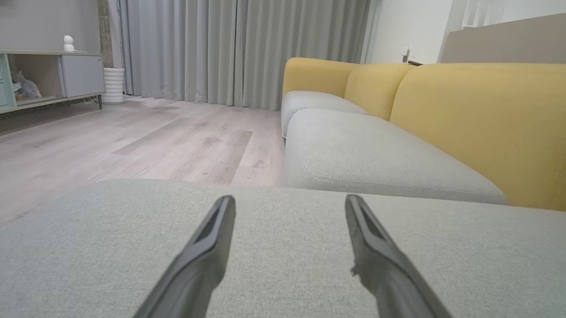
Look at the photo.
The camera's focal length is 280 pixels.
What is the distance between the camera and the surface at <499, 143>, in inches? It's about 32.3 in away.
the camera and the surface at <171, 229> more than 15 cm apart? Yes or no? Yes.
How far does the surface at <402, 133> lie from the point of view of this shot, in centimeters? It's roughly 115.9 cm from the lens.
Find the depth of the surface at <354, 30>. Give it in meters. Roughly 3.520 m.
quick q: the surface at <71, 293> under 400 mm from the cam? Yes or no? Yes.
